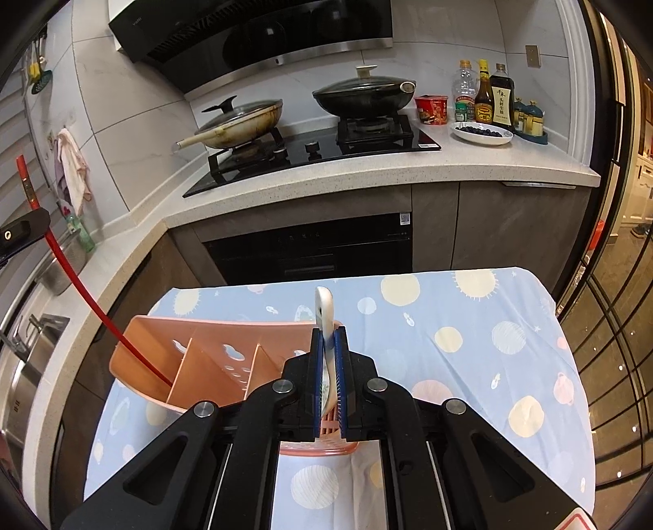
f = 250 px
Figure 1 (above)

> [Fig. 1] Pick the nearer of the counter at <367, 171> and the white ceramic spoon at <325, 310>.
Looks like the white ceramic spoon.
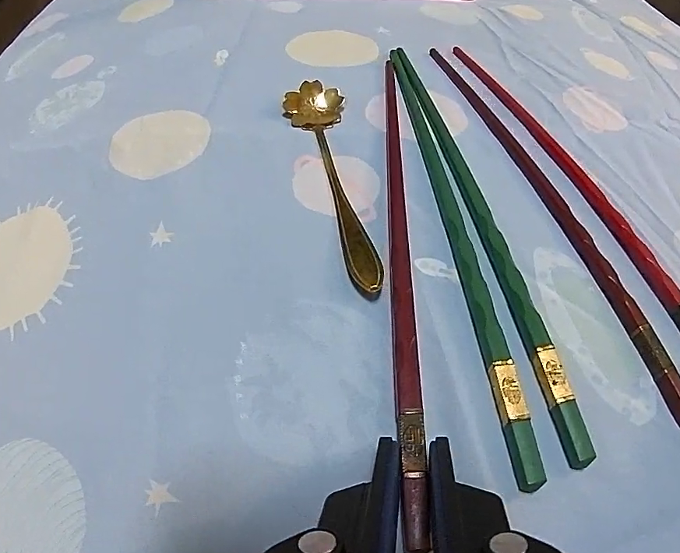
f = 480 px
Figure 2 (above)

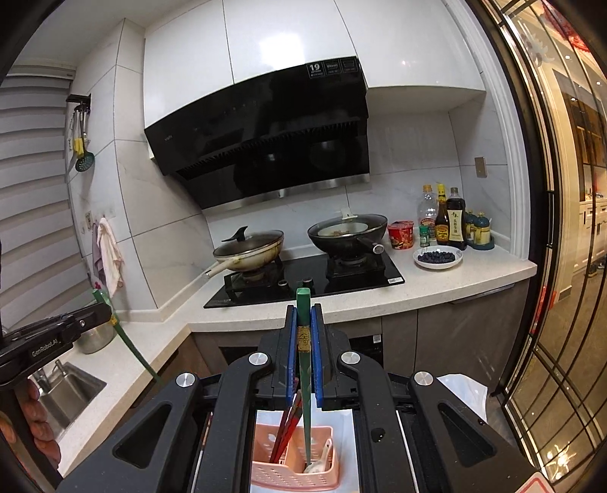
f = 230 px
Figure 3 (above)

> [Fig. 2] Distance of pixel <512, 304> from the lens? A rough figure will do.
15 centimetres or so.
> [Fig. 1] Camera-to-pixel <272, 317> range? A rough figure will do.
About 33 centimetres.
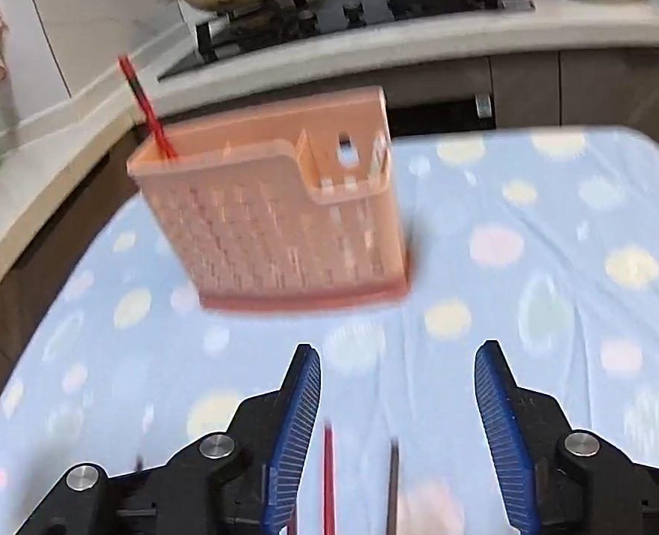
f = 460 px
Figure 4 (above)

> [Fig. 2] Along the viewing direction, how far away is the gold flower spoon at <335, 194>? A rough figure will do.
18 centimetres or so.
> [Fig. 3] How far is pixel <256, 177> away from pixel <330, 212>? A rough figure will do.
The distance is about 41 centimetres.
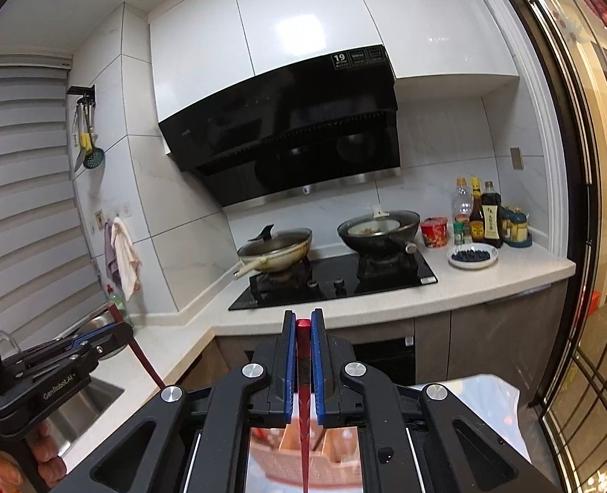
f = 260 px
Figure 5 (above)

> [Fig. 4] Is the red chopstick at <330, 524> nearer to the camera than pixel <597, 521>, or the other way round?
Pixel <597, 521> is closer to the camera.
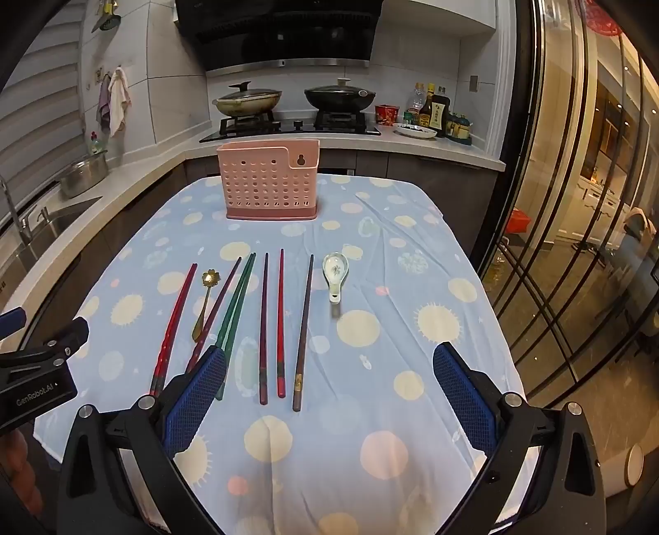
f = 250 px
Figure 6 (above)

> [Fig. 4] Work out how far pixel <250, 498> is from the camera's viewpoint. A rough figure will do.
Somewhere near 7 centimetres.
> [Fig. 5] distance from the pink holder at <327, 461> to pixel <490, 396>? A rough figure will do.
Around 36 centimetres, point to point.
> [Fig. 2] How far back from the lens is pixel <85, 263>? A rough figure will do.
Approximately 16 centimetres.
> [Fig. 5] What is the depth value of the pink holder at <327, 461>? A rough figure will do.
I'd estimate 26 centimetres.
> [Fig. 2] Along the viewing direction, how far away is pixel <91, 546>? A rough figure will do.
It's about 11 centimetres away.
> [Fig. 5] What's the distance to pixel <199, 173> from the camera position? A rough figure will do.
111 centimetres from the camera.
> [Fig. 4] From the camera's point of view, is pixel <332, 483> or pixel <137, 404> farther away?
Pixel <137, 404> is farther.
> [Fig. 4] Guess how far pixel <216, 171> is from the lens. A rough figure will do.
It's about 29 centimetres away.
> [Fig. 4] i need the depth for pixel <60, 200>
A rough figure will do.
It's roughly 65 centimetres from the lens.
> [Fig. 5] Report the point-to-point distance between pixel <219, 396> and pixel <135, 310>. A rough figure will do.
Approximately 117 centimetres.
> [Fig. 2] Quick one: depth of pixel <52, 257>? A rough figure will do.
It's 17 centimetres away.
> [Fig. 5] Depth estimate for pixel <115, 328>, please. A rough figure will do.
It's 16 centimetres away.
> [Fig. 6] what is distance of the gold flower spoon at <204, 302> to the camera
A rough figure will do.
About 31 centimetres.
